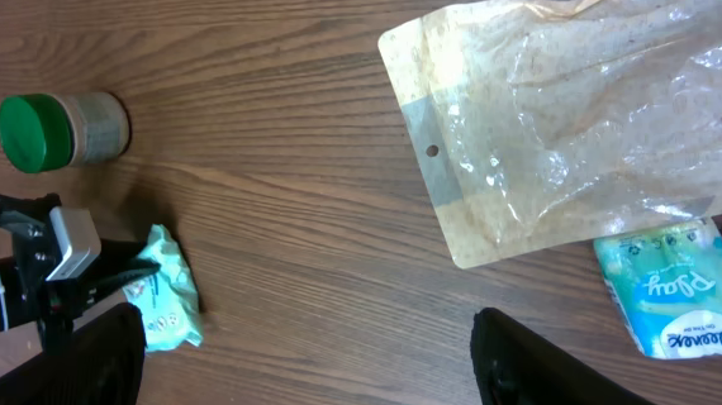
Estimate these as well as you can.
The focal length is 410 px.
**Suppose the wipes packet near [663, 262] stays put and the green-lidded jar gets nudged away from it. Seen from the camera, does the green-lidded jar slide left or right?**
Left

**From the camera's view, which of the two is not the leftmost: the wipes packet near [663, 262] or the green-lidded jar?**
The wipes packet

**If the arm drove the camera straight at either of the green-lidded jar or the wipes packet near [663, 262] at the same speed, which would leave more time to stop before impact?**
The green-lidded jar

